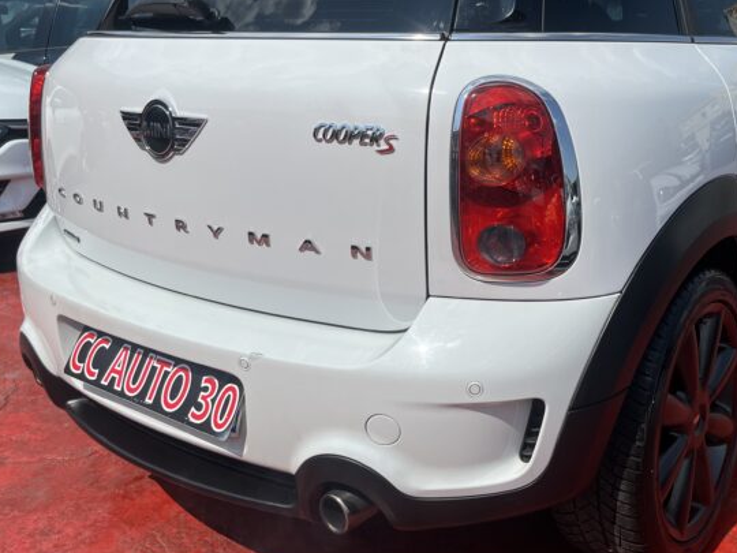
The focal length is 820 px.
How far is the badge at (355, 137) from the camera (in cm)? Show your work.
Endpoints: (313, 128), (397, 143)
Real size ≈ 13.8 cm
Apparent size = √((397 - 313)² + (143 - 128)²) = 85 px
Depth = focal length × real size / apparent size = 820 × 13.8 / 85 = 133.1 cm
